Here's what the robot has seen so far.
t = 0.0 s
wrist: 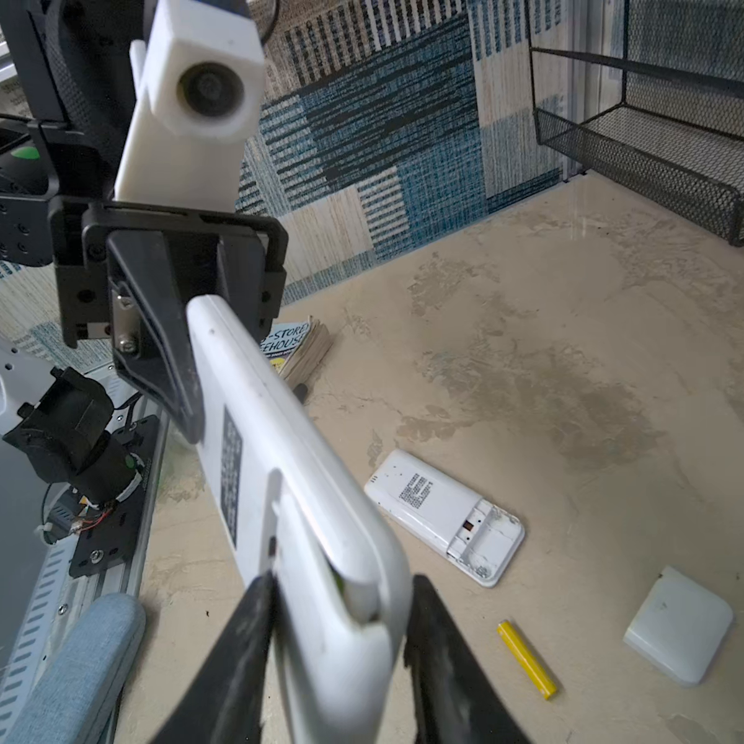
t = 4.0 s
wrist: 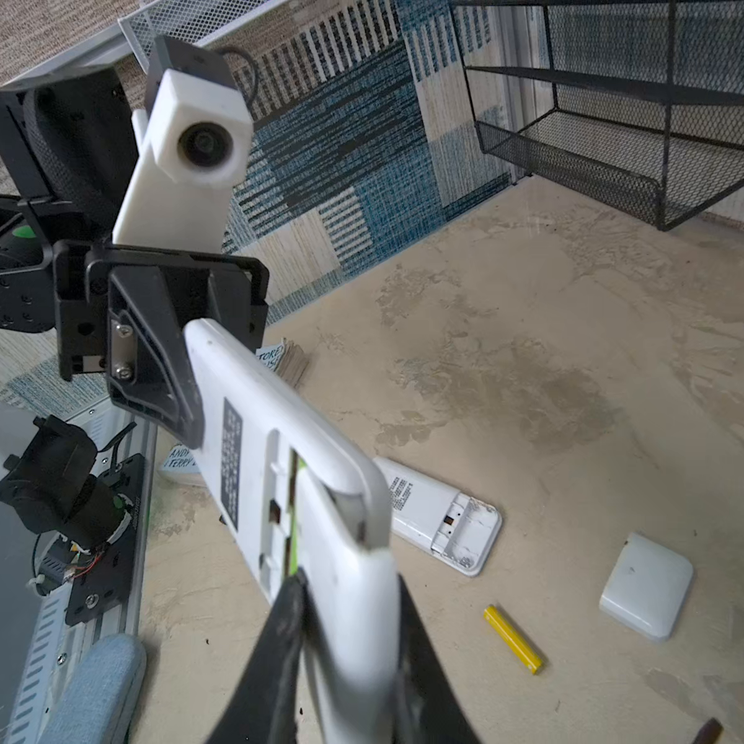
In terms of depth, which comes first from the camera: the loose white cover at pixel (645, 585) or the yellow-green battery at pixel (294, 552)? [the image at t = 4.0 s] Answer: yellow-green battery
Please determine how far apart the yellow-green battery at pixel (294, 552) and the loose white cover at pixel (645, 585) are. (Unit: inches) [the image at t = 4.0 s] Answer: 10.9
